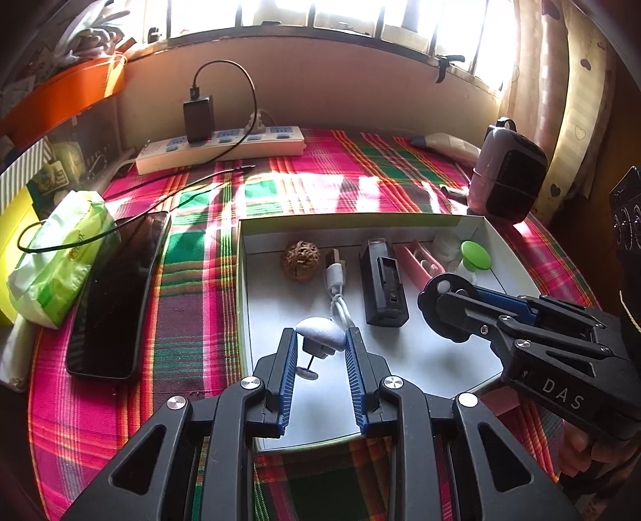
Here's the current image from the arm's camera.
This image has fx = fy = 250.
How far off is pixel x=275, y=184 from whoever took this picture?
26.5 cm.

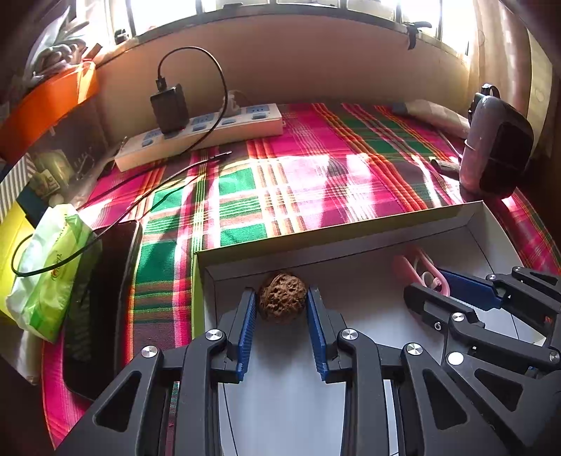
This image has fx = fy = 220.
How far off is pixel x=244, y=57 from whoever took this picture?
29.6 cm.

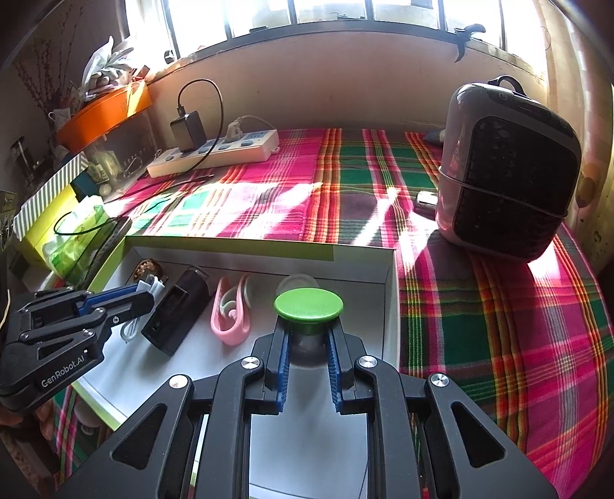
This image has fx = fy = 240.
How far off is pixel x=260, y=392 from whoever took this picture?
6.7 cm.

